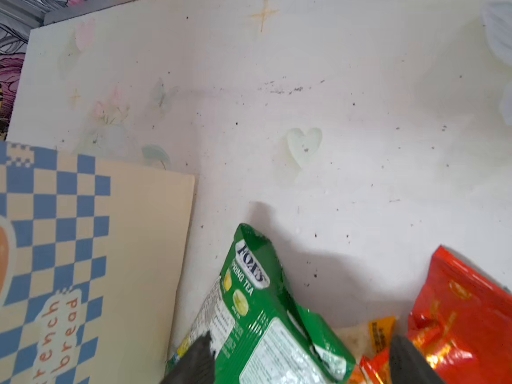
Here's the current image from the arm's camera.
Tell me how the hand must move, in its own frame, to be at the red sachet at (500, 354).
Right 0.108 m, down 0.061 m and forward 0.041 m
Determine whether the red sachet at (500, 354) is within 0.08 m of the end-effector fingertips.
No
